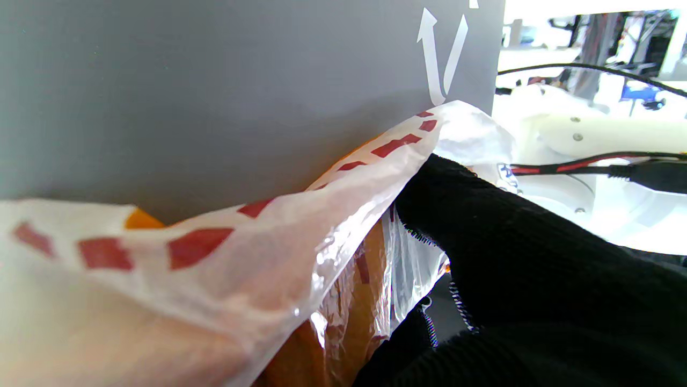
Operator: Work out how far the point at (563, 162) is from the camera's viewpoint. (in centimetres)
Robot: 24.1 cm
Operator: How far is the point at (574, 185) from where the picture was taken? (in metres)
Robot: 0.239 m
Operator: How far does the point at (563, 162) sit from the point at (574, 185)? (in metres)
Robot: 0.021 m
